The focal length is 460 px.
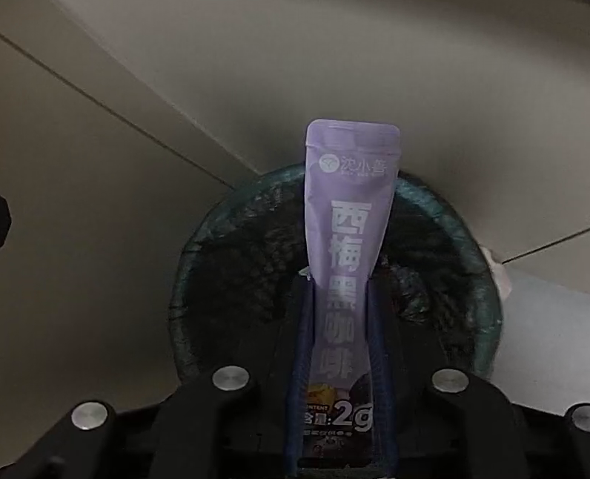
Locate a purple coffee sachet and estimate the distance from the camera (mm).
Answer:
(348, 202), 125 mm

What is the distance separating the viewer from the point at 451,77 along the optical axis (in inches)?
7.31

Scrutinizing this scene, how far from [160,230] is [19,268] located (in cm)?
22.3

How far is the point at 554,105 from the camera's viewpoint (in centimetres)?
16.7

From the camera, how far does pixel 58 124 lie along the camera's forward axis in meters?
0.344

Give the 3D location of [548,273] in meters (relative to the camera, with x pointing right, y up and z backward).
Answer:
(0.368, -0.060, -0.598)

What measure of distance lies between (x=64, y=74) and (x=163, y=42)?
0.109 metres

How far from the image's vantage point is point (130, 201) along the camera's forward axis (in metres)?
0.483

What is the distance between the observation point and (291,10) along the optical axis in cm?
18.2

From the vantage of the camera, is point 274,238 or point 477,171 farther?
point 274,238

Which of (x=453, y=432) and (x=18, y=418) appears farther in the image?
(x=18, y=418)

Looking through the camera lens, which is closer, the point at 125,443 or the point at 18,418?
the point at 125,443

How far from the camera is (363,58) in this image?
202 millimetres

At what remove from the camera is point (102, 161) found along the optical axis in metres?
0.418

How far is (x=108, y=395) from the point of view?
1.889ft

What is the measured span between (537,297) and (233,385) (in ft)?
2.758

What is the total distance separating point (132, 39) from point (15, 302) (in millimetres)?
259

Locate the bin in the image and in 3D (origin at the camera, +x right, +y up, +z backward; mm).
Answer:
(198, 259), at (-89, -20, -416)

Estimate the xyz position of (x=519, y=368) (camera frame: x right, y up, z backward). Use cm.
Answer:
(41.7, -25.8, -77.4)
